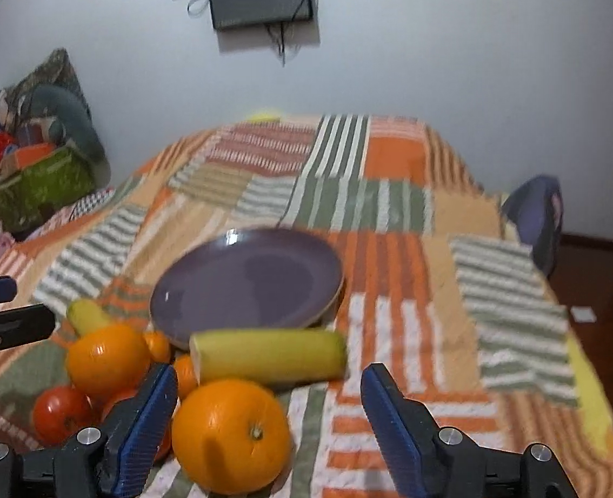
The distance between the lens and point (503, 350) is 24 cm.
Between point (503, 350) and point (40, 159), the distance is 173 cm.
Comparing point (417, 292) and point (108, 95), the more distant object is point (108, 95).
